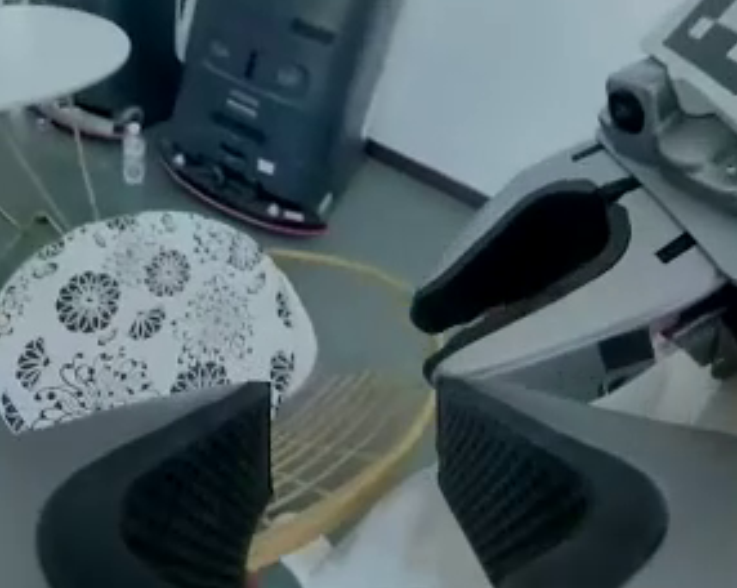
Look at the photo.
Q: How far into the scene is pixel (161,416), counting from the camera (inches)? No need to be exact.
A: 3 inches
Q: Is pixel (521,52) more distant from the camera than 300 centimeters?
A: no
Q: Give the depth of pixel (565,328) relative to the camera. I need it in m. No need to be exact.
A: 0.12 meters
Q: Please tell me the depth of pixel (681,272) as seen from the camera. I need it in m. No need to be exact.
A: 0.10 meters
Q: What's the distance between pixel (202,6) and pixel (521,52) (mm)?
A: 1135 millimeters
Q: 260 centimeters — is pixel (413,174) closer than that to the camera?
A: yes
